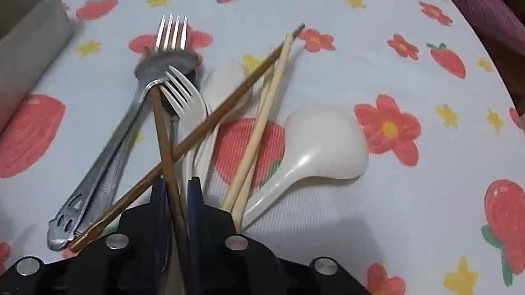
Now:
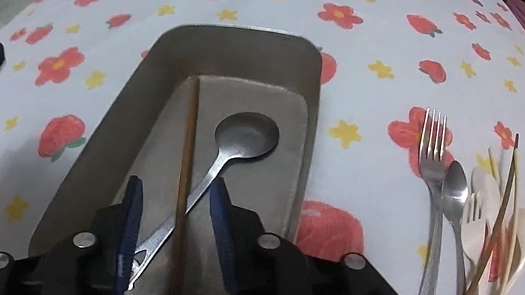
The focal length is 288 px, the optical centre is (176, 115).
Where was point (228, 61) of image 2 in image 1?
[26, 15]
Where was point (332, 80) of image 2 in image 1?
[104, 16]
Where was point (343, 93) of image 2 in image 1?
[106, 23]
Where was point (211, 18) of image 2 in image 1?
out of view
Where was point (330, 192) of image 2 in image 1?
[53, 88]
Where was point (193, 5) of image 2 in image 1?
out of view
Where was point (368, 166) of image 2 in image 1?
[93, 69]
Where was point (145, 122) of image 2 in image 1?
out of view
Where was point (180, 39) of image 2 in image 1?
out of view
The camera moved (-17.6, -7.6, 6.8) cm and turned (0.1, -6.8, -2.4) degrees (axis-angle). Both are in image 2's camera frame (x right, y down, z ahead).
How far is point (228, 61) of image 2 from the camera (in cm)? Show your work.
Match in image 1: (26, 15)
Lens distortion: too large to triangulate
Estimated depth ≈ 23.3 cm
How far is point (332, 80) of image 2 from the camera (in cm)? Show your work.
Match in image 1: (104, 16)
Lens distortion: too large to triangulate
Estimated depth ≈ 22.5 cm
